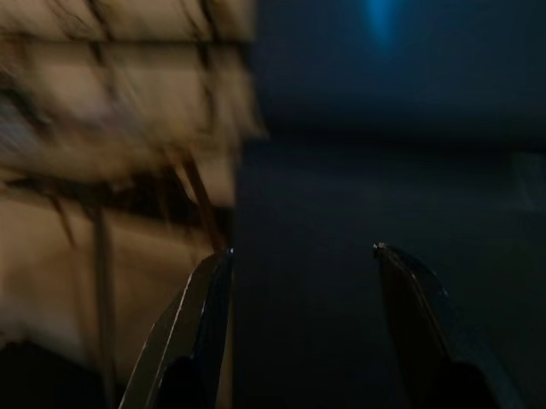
- Of pixel (186, 340) and pixel (221, 285), is the latter farther from the camera? Write 1 for yes and 0 for no.
- 1
- Need depth of pixel (409, 284) from the camera. Give it in inches. Answer in a sentence.
- The camera depth at pixel (409, 284) is 3.3 in.
- Depth-wise, pixel (389, 291) or pixel (174, 341): which comes first? Answer in a sentence.
- Depth-wise, of pixel (389, 291) and pixel (174, 341), the nearer is pixel (174, 341).
- How far into the scene is pixel (403, 313), counting from the camera (inches)? Answer in a sentence.
- Measured from the camera, pixel (403, 313) is 3.4 in away.
- Compute the depth of pixel (418, 279) in camera coordinates. Give it in inches. Answer in a sentence.
- The z-distance from the camera to pixel (418, 279) is 3.3 in.
